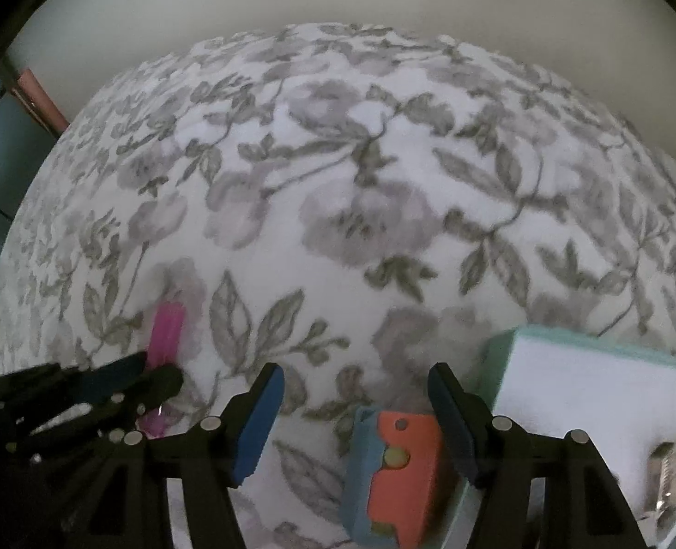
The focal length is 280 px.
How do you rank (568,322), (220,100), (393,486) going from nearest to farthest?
1. (393,486)
2. (568,322)
3. (220,100)

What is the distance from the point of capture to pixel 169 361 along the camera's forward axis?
0.133m

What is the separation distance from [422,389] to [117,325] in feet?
0.650

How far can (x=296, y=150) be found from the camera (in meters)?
0.176

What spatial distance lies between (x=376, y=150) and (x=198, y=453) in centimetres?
17.8

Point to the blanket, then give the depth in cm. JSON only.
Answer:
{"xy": [349, 198], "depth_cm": 15.7}

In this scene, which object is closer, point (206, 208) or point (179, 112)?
point (206, 208)

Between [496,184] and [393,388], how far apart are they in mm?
131

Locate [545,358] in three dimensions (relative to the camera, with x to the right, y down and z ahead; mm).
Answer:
(104, 41, 110)

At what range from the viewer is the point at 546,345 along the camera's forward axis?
0.111m

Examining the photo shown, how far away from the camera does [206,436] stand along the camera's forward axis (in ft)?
0.234

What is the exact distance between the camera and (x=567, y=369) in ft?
0.346

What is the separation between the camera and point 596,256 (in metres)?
0.124

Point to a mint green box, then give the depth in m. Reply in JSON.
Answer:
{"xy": [501, 360], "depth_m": 0.093}

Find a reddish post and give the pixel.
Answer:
[40, 102]

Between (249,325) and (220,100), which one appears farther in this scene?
(220,100)

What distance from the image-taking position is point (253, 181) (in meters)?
0.172

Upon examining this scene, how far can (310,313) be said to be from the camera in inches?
5.43

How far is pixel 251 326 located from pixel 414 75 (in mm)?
233

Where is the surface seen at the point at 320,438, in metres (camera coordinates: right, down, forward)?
(-0.009, 0.076, 0.117)
